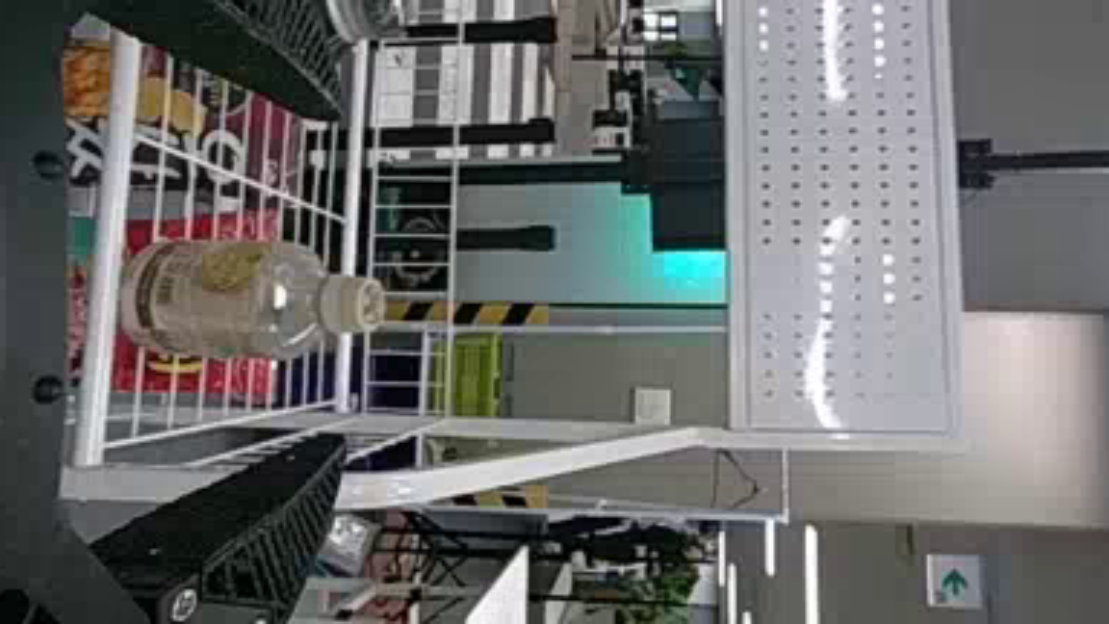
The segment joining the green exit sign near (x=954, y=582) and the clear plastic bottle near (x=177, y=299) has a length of 321 centimeters.
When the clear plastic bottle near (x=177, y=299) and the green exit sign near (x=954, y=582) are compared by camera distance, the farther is the green exit sign.
